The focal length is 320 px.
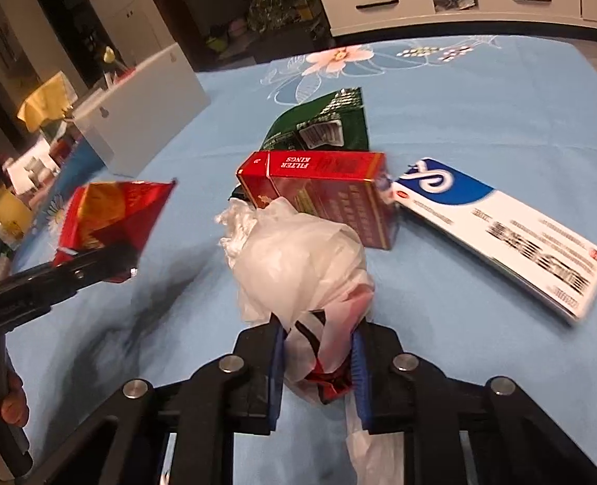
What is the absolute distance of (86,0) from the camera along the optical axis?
2093 mm

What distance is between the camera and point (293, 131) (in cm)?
21.0

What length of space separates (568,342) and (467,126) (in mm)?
187

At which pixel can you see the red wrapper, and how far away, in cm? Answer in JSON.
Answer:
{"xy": [116, 211], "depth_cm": 17.1}

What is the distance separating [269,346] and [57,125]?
2.669 feet

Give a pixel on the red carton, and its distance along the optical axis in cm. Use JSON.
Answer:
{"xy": [325, 190], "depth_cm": 16.9}

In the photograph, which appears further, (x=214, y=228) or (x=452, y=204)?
(x=214, y=228)

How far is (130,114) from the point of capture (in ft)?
1.223

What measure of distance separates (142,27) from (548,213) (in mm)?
3151

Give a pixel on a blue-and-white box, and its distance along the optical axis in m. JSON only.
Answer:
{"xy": [502, 237], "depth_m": 0.136}

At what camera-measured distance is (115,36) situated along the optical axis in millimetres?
2267

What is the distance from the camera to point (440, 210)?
16.2 cm

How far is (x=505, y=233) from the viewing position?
136mm

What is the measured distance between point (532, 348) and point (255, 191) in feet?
0.588

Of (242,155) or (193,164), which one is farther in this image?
(193,164)

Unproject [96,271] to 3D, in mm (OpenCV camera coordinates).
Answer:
(-116, 18, 159)

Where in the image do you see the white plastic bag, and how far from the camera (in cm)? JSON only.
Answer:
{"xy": [304, 268], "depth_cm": 9.7}

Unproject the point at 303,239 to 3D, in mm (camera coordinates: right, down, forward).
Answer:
(1, -1, 102)

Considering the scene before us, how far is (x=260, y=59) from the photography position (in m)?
1.599

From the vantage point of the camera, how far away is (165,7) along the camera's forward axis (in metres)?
2.012

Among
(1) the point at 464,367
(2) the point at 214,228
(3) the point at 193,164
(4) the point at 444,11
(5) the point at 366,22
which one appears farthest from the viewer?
(5) the point at 366,22

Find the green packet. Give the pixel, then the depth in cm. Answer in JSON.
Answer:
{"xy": [319, 122], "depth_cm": 19.9}
